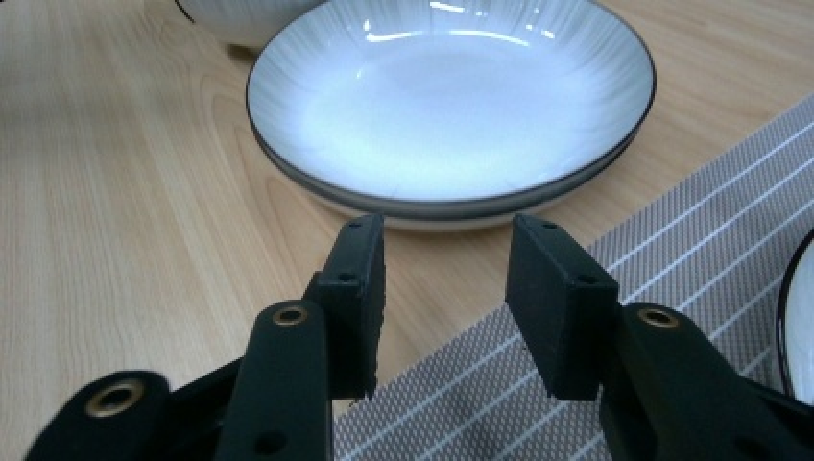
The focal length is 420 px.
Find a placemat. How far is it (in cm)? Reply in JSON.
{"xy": [695, 256], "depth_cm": 16.2}
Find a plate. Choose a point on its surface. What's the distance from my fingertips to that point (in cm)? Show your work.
Where the fingertips would meet: pixel (439, 254), depth ≈ 11.2 cm
Plate: pixel (442, 110), depth ≈ 21.5 cm
Ahead = object depth - fingertip depth = 21.5 - 11.2 = 10.3 cm
Right of the fingertips ≈ 1.0 cm
Down from the fingertips ≈ -6.8 cm
Straight-line distance = √(ahead² + right² + down²) = √(10.3² + 1.0² + (-6.8)²) = 12.4 cm
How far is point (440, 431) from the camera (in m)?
0.131
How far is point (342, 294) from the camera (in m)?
0.073
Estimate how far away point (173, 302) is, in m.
0.167
